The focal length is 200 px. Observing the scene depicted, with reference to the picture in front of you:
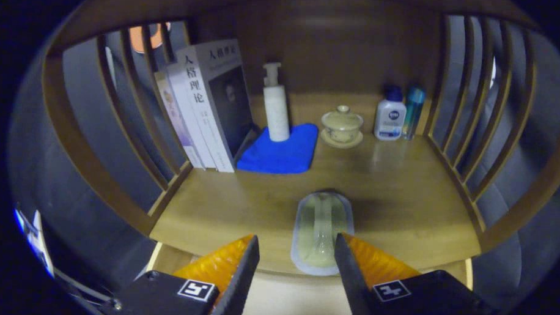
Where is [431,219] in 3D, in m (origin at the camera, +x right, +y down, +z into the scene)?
(0.222, 0.107, 0.214)

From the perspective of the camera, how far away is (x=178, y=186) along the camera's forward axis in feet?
1.175

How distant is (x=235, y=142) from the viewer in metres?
0.387

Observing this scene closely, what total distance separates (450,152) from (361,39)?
312 millimetres

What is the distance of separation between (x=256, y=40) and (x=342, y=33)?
17.3 centimetres

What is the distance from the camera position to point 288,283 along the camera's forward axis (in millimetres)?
280

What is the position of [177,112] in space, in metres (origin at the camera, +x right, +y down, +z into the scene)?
(-0.185, -0.092, 0.308)

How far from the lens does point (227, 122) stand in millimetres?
351

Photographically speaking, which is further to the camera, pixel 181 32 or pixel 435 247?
pixel 181 32

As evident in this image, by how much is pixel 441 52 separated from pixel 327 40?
245 millimetres

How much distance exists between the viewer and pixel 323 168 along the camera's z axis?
1.163 ft

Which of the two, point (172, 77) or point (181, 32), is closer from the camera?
point (172, 77)

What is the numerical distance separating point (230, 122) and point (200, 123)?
6.5cm

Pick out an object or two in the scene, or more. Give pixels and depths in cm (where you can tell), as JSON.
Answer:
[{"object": "countertop stand leaning books", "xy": [206, 103], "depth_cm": 28.4}, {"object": "pulled-out drawer", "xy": [296, 311]}, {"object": "wooden countertop", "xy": [406, 207], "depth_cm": 24.7}, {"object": "blue bottle", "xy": [413, 108], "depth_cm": 33.9}, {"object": "blue cloth", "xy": [280, 150], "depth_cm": 38.9}, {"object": "saucer", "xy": [342, 145], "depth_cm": 38.0}]

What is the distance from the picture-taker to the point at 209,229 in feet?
0.887

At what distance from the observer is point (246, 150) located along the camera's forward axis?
0.385 metres

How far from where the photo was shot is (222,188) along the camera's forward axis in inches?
13.56

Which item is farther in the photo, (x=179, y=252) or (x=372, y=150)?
(x=372, y=150)
